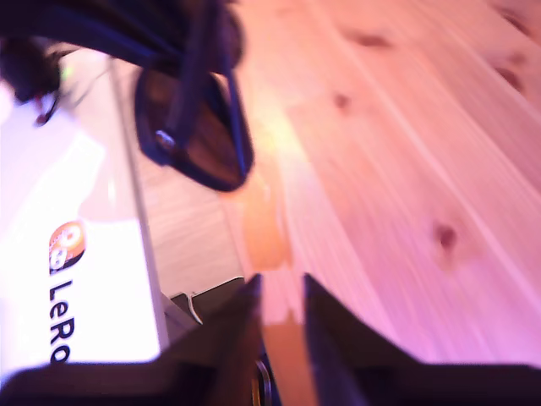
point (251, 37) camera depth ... 44.1 cm
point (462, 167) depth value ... 30.2 cm
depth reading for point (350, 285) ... 27.5 cm
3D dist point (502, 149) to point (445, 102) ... 6.4 cm
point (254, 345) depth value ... 11.1 cm
